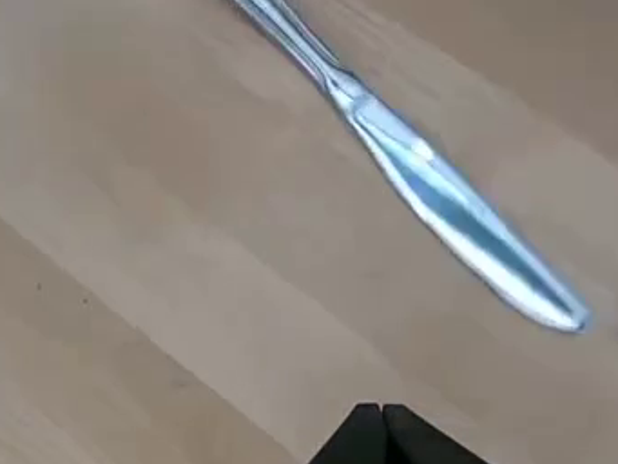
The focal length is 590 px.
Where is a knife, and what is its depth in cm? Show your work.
Location: (446, 203)
Edges: (388, 177), (425, 139)
Apparent size = √((425 − 388)² + (177 − 139)²) = 53 px
Real size ≈ 1.8 cm
Distance = focal length × real size / apparent size = 590 × 1.8 / 53 = 20.0 cm
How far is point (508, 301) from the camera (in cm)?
19.3
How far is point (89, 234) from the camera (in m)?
0.220
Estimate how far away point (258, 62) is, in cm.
21.2
